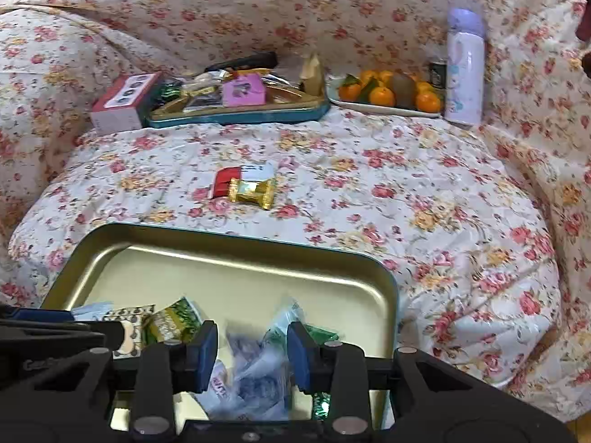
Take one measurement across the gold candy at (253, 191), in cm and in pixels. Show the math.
True span ~ 5.0 cm
Opposite edges: (229, 188), (274, 194)
Span in pixels = sqrt((274 - 229)**2 + (194 - 188)**2) = 45 px
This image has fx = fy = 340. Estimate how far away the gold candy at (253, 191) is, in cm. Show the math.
Distance = focal length * true span / span in pixels = 340 * 5.0 / 45 = 37.8 cm
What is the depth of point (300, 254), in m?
0.281
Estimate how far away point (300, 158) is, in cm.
40.5
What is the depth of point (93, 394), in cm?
6.4
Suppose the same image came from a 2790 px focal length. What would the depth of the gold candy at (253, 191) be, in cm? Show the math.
Distance = focal length * true span / span in pixels = 2790 * 5.0 / 45 = 310.0 cm
